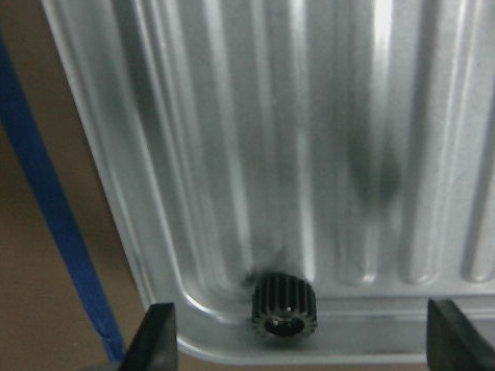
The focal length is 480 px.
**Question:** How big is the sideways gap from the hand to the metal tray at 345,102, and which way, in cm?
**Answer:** Right 1.0 centimetres

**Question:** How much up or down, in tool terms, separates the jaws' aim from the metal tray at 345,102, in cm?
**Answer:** Up 7.2 centimetres

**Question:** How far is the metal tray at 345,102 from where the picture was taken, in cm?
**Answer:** Approximately 12.8 centimetres

